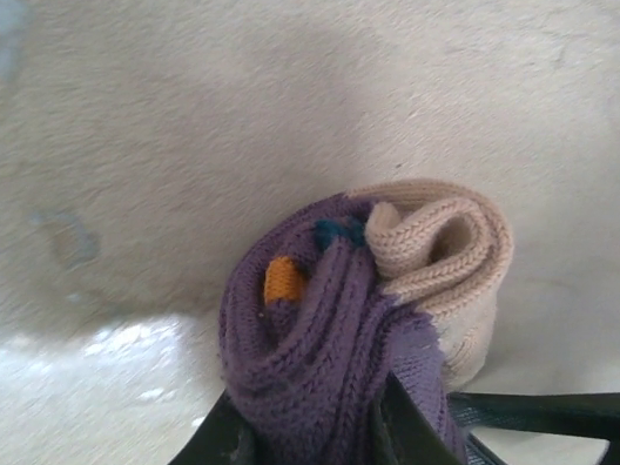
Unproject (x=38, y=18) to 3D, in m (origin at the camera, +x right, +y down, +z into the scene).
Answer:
(-0.047, -0.037, 0.077)

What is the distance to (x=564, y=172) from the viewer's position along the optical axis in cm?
15.0

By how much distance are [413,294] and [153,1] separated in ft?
0.236

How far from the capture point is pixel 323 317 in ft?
0.244

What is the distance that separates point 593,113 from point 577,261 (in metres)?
0.054

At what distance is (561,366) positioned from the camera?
0.189 meters

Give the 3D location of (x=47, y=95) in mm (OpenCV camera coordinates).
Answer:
(-48, -25, 81)

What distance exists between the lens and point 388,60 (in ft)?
0.356

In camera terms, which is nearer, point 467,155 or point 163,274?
point 163,274

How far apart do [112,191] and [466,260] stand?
0.070m

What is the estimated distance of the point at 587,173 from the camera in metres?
0.155

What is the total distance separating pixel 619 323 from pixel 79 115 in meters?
0.219

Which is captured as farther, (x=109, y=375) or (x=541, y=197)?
(x=541, y=197)

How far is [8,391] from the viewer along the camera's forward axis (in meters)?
0.096

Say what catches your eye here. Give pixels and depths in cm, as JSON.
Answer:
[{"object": "socks", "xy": [332, 327], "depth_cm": 7.3}]

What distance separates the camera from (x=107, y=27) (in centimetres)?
8.2

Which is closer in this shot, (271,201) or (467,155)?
(271,201)

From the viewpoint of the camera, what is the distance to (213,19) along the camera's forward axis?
0.292 feet
